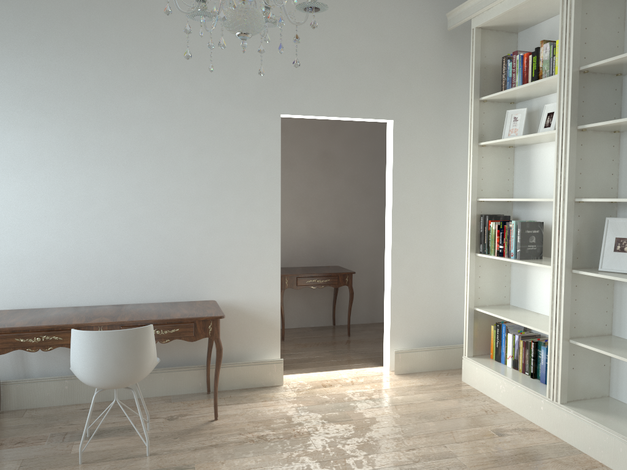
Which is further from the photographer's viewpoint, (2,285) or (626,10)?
(2,285)

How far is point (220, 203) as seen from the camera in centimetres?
391

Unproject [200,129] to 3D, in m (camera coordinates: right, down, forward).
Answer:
(-0.80, -0.75, 3.84)

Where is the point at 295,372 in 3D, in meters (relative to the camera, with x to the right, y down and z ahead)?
(-0.14, 1.10, 4.33)

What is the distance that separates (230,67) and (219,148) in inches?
22.8

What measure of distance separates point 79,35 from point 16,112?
65 centimetres

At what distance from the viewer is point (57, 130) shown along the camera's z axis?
141 inches

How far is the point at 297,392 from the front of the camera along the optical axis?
3.88m

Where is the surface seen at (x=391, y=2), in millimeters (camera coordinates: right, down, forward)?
(601, -1794, 4182)

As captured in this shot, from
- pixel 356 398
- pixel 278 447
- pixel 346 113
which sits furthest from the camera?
pixel 346 113

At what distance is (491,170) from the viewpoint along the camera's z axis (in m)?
4.07

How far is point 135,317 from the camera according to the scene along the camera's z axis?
3.27 metres

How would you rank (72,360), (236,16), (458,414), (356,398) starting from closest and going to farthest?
(236,16) → (72,360) → (458,414) → (356,398)

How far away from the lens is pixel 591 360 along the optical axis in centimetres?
323

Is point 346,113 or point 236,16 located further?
point 346,113

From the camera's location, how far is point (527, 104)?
13.0 ft

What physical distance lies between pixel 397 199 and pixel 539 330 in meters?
1.47

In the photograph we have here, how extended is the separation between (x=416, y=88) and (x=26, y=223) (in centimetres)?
299

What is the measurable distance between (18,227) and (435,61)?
328cm

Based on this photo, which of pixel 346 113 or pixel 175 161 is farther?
pixel 346 113

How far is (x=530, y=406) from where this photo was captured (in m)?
3.40

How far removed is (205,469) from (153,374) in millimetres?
1157

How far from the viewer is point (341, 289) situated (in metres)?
5.95
